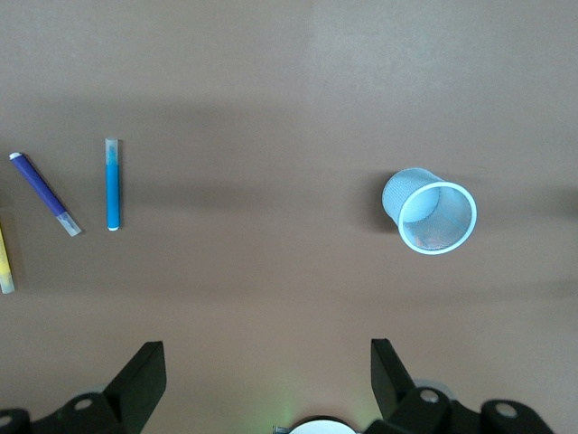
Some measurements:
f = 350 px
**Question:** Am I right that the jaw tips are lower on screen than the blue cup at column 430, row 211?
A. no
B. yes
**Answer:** B

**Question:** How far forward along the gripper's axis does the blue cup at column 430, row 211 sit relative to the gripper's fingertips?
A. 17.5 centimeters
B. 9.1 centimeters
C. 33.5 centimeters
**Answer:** C

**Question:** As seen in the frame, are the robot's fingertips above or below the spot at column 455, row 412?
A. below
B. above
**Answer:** B

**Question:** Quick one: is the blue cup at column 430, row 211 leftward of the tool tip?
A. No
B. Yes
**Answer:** A

